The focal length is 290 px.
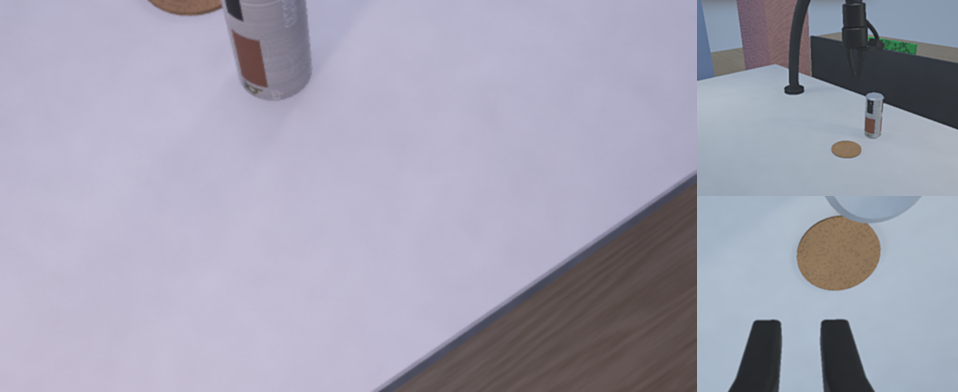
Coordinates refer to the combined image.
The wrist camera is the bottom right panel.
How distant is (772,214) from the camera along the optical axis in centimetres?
26.6

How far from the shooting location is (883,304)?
0.350m

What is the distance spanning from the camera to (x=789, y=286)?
1.043 feet

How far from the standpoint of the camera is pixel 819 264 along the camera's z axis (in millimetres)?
301

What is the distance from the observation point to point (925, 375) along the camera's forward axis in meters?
0.441

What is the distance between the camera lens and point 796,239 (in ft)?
0.935

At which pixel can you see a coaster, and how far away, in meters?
(838, 253), 0.296 meters

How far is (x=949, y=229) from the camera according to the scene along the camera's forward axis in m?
0.301

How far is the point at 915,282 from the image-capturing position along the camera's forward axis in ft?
1.104
